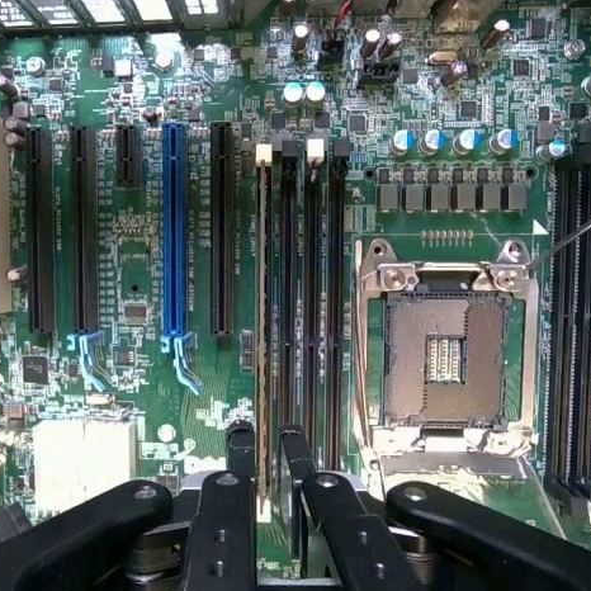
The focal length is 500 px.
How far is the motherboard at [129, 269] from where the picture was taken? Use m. Roughly 0.224 metres.
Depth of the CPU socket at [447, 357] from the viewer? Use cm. The depth is 21.3 centimetres.
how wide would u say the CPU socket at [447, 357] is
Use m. Best guess: 0.077 metres.
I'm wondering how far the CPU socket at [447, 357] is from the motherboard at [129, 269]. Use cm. It comes to 14.3 centimetres.
